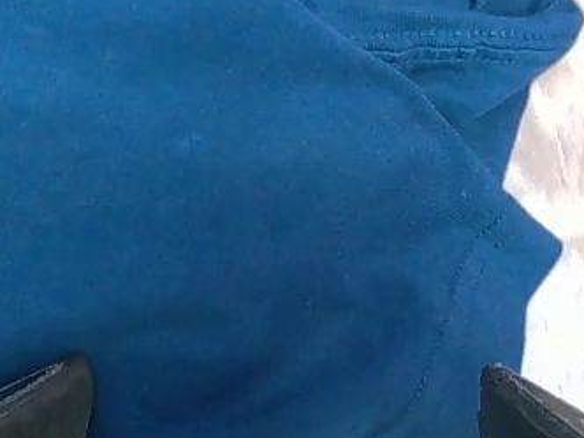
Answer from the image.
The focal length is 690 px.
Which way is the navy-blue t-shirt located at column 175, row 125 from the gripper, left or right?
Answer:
left
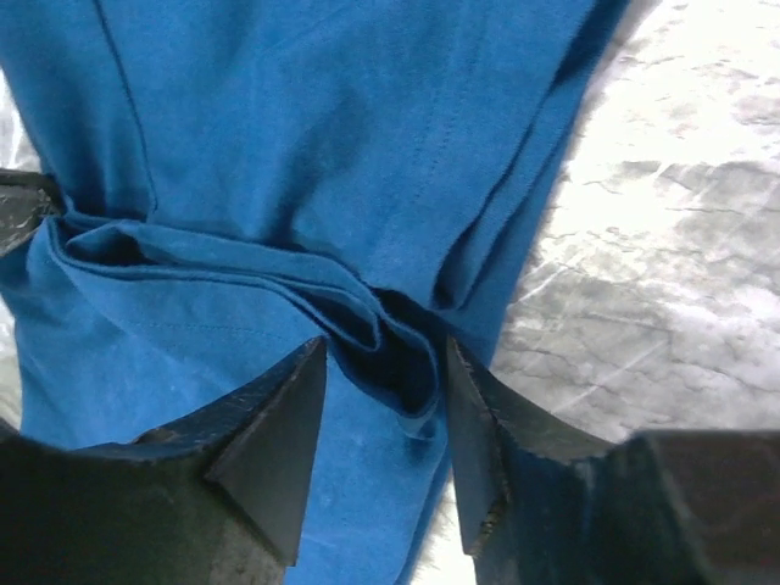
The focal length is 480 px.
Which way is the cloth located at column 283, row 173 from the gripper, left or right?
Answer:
left
